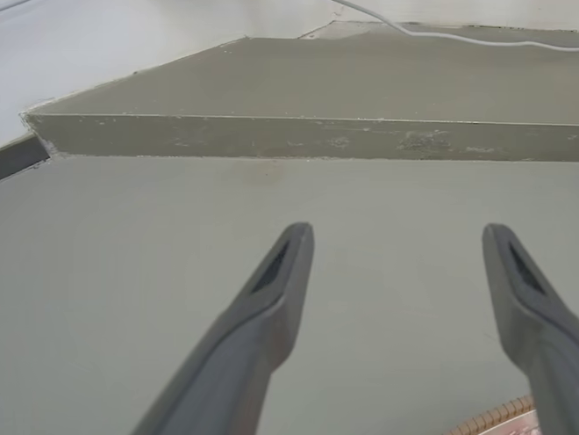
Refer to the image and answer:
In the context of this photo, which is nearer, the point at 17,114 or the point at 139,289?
the point at 139,289

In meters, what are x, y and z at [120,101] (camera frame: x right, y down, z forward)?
(-0.244, -0.172, 0.691)

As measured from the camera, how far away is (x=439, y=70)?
0.688 m

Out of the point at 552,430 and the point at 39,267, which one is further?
the point at 39,267

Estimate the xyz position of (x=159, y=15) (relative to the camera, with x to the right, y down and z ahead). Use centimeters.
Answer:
(-19.7, -31.1, 70.4)

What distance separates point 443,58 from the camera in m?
0.715

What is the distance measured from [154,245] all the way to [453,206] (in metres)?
0.405

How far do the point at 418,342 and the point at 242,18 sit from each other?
2.070 feet

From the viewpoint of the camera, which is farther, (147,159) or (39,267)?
(147,159)

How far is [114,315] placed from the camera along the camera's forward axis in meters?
0.539

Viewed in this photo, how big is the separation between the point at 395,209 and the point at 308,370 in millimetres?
251

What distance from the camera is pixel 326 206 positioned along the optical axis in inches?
24.08

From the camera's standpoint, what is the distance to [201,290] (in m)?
0.547

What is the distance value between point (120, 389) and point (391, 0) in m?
0.799

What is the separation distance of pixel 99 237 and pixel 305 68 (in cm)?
39.9

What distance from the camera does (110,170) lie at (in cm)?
70.7

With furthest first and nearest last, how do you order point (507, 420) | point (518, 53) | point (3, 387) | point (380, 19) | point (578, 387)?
1. point (380, 19)
2. point (518, 53)
3. point (3, 387)
4. point (507, 420)
5. point (578, 387)

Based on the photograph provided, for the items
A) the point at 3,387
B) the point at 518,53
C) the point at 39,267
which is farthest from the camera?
the point at 518,53

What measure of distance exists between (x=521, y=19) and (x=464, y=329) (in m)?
0.698

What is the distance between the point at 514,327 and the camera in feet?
0.255

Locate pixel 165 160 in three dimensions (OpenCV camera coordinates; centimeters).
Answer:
(-18.6, -8.8, 70.9)

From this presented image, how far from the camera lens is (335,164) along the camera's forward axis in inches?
26.19

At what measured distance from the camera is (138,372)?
49.0 cm
